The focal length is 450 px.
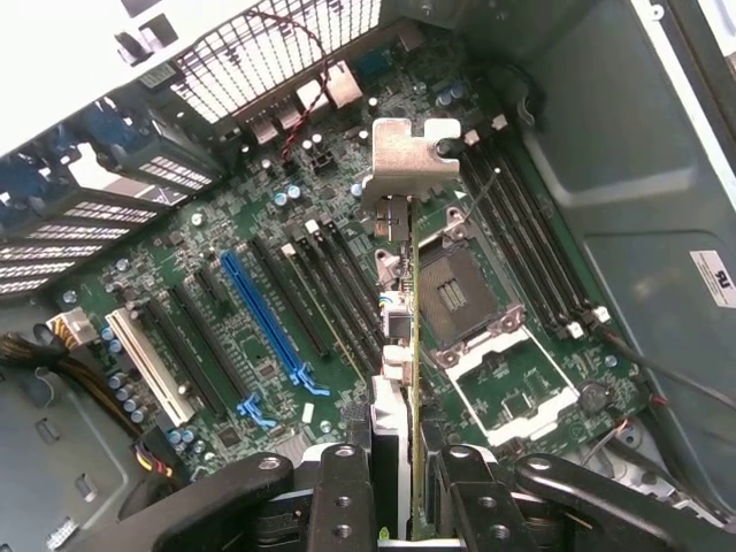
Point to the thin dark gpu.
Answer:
(404, 344)

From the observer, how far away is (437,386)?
312 millimetres

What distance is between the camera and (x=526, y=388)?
12.45 inches

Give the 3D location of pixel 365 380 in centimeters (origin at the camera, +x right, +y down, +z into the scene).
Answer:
(-0.1, 6.6, 30.6)

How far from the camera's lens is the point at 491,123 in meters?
0.286

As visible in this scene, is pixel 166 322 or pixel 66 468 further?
pixel 166 322

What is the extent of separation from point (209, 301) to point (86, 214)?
9.8 centimetres

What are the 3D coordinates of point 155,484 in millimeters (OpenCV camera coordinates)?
(-120, 116, 255)

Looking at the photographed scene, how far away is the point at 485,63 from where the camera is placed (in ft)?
0.954

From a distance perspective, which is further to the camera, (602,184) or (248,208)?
(248,208)

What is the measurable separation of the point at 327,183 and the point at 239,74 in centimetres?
9.3

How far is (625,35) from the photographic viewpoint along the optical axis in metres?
0.181

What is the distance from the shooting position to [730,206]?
162 mm

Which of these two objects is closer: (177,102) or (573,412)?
(177,102)

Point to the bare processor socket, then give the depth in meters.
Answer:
[454,282], 0.306 meters

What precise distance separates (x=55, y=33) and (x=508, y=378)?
15.20 inches

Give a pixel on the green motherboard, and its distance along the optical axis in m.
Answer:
[231, 231], 0.300 m

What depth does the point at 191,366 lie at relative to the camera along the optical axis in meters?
0.302

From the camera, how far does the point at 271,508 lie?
96mm

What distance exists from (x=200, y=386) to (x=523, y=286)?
228 millimetres
